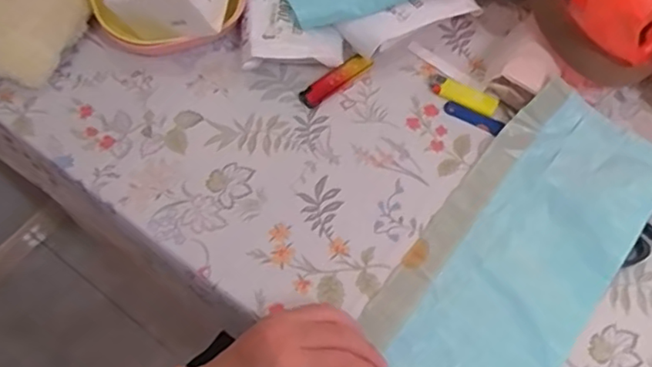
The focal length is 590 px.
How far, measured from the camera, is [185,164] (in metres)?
0.53

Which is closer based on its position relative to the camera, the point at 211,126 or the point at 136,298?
the point at 211,126

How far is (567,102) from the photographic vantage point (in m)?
0.55

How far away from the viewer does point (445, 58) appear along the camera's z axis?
59.2 centimetres

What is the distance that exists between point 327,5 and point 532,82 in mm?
203

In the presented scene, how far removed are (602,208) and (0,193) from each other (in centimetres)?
99.6

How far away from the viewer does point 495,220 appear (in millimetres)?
511

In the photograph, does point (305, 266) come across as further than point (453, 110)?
No

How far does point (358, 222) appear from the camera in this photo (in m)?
0.51

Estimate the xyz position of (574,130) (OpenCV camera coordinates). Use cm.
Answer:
(22.9, -4.9, 54.2)

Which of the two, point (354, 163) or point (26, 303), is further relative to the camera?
point (26, 303)

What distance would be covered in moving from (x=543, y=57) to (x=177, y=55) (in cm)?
35.0

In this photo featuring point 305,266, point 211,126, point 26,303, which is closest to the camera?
point 305,266

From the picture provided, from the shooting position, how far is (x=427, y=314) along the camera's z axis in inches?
18.75

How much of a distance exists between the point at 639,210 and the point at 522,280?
122 millimetres

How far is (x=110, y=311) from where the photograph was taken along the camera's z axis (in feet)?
4.11

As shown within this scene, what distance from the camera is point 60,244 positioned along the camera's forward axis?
1.31 metres

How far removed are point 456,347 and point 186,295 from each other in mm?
906

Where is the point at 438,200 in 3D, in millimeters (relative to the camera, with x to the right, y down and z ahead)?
(100, 15, 520)

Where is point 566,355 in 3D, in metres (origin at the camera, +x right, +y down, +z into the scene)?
(0.190, 0.135, 0.464)

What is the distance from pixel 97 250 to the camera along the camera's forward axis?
1.31m

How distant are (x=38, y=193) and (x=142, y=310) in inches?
12.69

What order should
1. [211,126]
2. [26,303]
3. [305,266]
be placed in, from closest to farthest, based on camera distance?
[305,266] → [211,126] → [26,303]
